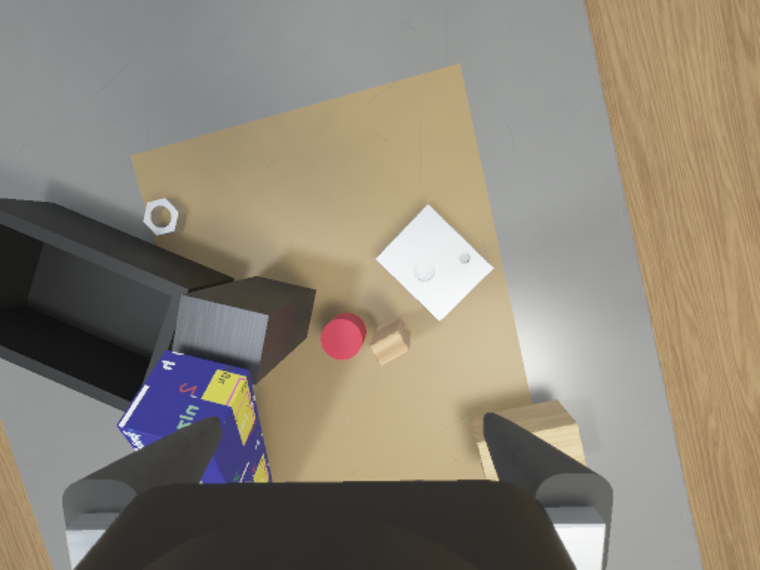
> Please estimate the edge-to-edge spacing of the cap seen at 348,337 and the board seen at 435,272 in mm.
Approx. 43mm.
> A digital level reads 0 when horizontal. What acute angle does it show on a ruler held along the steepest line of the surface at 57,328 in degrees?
Approx. 89°.
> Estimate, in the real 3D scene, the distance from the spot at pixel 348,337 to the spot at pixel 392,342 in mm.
Approx. 48mm.
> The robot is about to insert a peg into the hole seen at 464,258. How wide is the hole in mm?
Approx. 8mm.
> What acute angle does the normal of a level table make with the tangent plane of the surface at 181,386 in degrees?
Approx. 40°.
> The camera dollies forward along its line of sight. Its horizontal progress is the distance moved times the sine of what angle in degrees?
Approx. 8°.
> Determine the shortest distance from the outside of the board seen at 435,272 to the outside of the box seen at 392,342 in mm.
Approx. 18mm.
